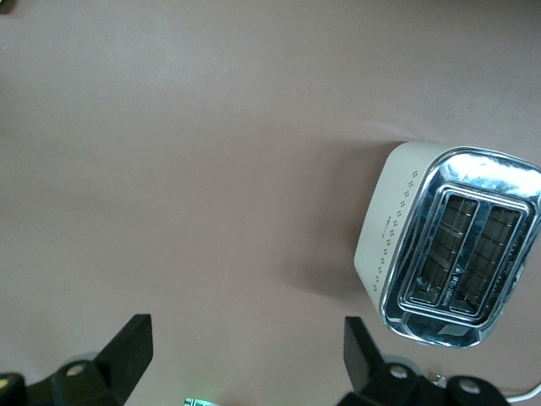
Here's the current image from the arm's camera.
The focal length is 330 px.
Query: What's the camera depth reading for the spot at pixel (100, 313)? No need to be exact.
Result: Around 62 cm.
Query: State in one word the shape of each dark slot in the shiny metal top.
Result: Rectangular
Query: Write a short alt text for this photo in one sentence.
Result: A white and chrome two-slot toaster sits on a plain pale surface, with black gripper fingers at the bottom of the view.
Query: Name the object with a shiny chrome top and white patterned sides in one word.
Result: Toaster
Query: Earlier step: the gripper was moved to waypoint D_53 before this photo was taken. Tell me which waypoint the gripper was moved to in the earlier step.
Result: The gripper was moved to waypoint D_53.
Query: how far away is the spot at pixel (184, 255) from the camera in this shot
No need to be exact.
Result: Depth: 59 cm.
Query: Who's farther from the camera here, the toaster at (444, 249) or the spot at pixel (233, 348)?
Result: The spot at pixel (233, 348) is further.
